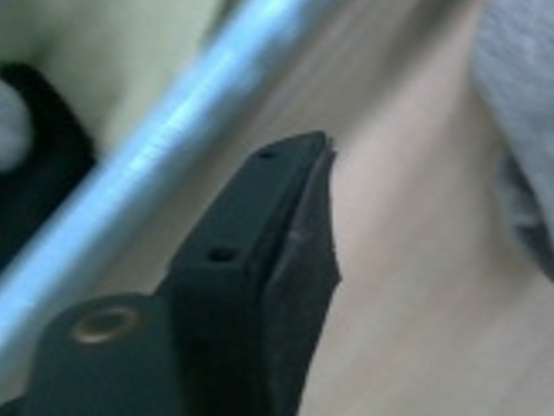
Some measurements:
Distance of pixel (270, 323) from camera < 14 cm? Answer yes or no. yes
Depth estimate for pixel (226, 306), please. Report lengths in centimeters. 7.3 cm
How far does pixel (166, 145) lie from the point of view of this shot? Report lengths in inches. 4.4 in
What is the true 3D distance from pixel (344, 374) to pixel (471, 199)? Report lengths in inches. 2.2 in
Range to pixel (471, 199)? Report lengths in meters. 0.191 m
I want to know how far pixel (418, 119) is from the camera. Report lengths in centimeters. 19.1 cm
